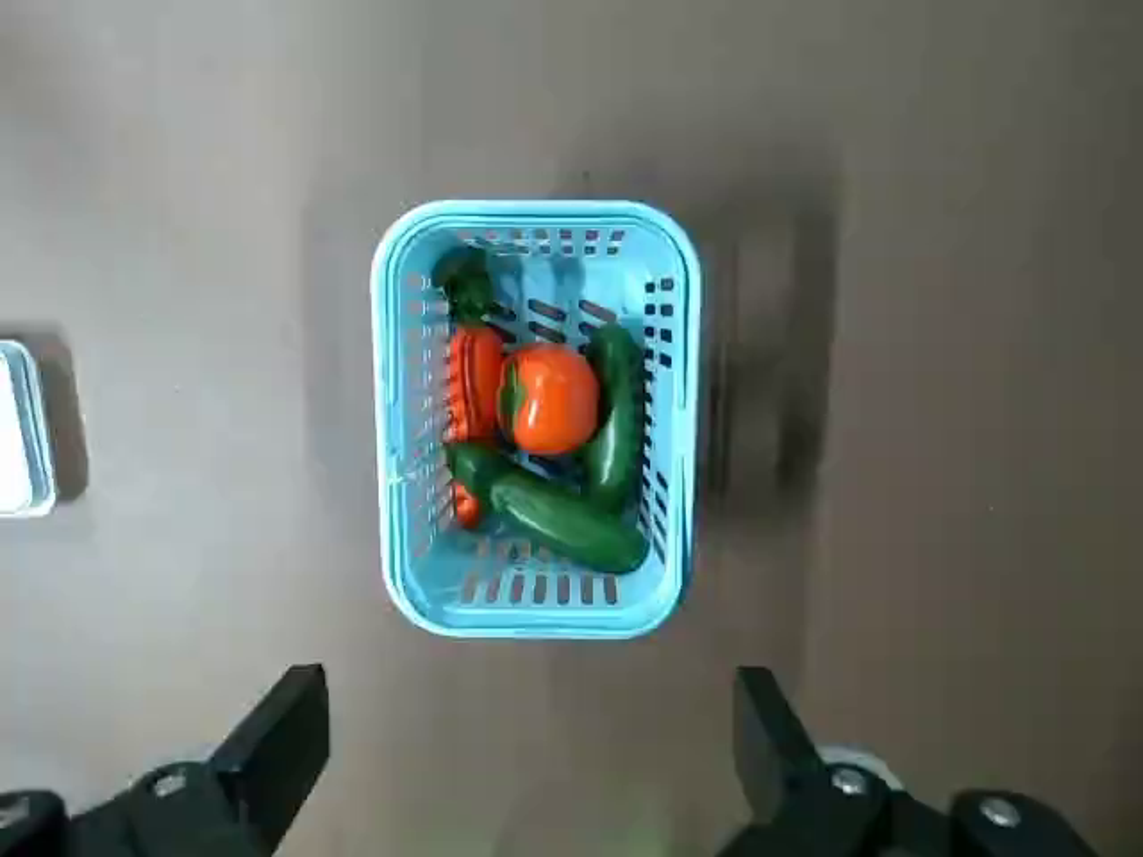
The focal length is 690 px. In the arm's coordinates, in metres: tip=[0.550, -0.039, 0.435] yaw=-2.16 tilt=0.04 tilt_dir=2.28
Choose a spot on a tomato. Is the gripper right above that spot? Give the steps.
Tomato: pixel (545, 399)
Going straight down, the gripper lands at: (568, 432)
Gap right in the picture ≈ -0.016 m
Gap up in the picture ≈ 0.025 m
Picture right, in the arm's axes = (cos(yaw), sin(yaw)) = (cos(-2.16), sin(-2.16)) = (-0.556, -0.831)
Picture up, in the arm's axes = (-sin(yaw), cos(yaw)) = (0.831, -0.556)
Move = gap right * picture right + gap up * picture up = -0.016 * (-0.556, -0.831) + 0.025 * (0.831, -0.556) = (0.030, -0.001) m
Goal = tip + move = (0.550, -0.039) + (0.030, -0.001) = (0.580, -0.040) m
Distance to move = sqrt(0.030^2 + (-0.001)^2) = 0.030 m
Lined up (within 0.02 m)? 0.030 >= 0.02, so no
